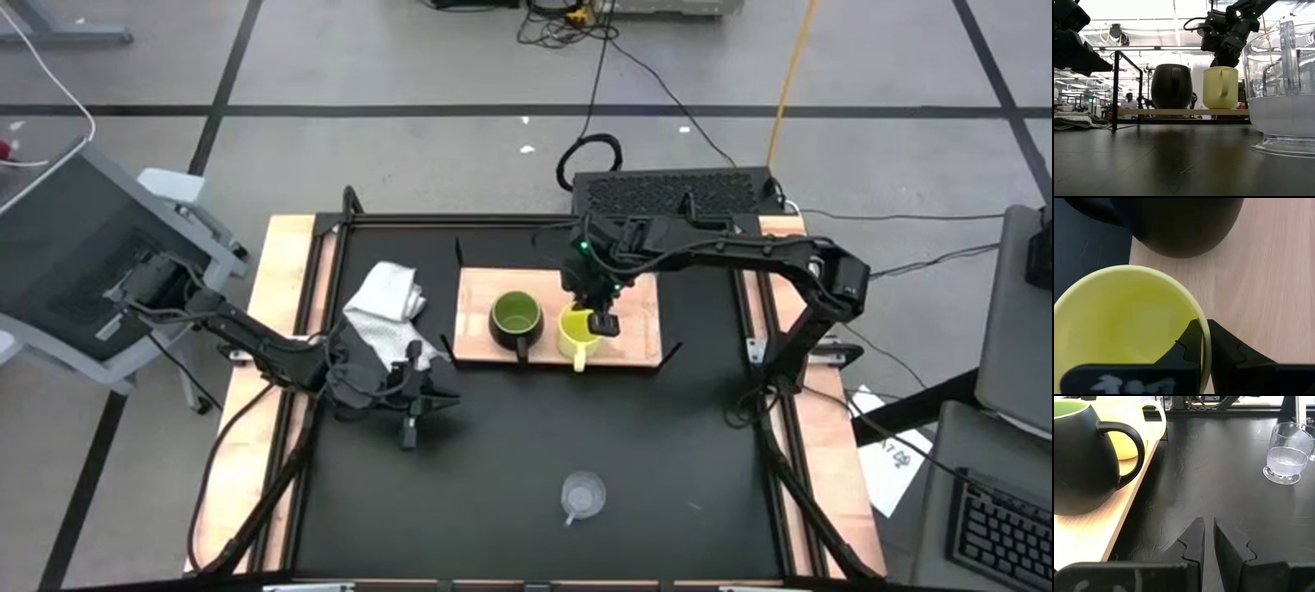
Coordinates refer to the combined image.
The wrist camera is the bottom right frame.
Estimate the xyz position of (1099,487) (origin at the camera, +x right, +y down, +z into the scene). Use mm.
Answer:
(-93, -7, 198)

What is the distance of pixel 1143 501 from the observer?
0.298 m

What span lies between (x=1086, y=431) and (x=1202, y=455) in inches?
10.69

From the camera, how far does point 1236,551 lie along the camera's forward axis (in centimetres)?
6.4

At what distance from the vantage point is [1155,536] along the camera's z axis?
24.3 cm

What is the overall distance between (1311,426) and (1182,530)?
0.275 meters

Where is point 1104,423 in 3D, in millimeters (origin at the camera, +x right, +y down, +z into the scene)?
(-82, -72, 183)

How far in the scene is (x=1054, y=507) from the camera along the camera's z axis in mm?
186

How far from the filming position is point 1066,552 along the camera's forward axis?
0.181 meters

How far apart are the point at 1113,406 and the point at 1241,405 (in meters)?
0.531

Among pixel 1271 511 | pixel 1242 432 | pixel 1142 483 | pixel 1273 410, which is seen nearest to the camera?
pixel 1271 511

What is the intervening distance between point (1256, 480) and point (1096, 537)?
0.279 meters

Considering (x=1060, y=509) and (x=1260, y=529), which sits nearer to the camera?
(x=1060, y=509)

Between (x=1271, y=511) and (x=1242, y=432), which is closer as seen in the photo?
(x=1271, y=511)

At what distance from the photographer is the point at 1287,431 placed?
303 millimetres

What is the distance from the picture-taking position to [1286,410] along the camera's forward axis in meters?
0.588

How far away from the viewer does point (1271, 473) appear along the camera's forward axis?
32.7 cm
